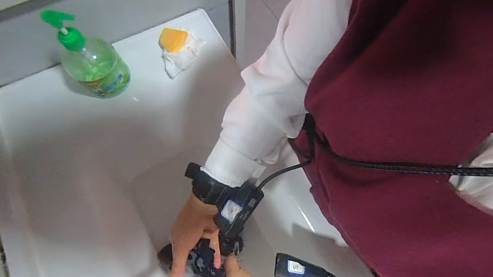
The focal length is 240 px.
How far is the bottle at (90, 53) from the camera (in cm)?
40.4
